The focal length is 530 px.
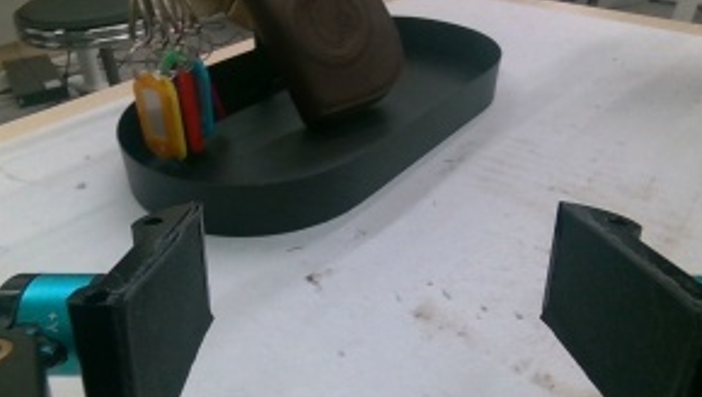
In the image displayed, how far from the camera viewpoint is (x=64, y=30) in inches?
38.70

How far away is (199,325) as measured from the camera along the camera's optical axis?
0.100m

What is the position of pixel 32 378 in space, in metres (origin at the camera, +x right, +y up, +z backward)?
(-0.037, -0.021, -0.059)

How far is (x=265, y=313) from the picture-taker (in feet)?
0.705

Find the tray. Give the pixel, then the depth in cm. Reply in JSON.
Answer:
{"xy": [303, 199], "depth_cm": 25.3}

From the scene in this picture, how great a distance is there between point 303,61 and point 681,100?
0.279 metres

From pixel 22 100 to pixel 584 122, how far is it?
2.025m

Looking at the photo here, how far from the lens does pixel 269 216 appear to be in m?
0.251

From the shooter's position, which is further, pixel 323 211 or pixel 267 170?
pixel 267 170

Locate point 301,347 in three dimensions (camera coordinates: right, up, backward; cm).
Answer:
(-1.9, -5.8, -20.0)

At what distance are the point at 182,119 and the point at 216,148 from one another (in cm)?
3.9

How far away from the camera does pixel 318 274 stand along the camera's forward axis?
0.771ft

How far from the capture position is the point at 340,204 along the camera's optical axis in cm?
26.8

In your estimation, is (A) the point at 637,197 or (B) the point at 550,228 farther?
(A) the point at 637,197

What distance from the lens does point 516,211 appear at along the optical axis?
27.7cm

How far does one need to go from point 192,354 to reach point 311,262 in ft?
0.483

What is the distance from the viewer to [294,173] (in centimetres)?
30.7

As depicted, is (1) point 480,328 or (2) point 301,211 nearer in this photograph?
(1) point 480,328
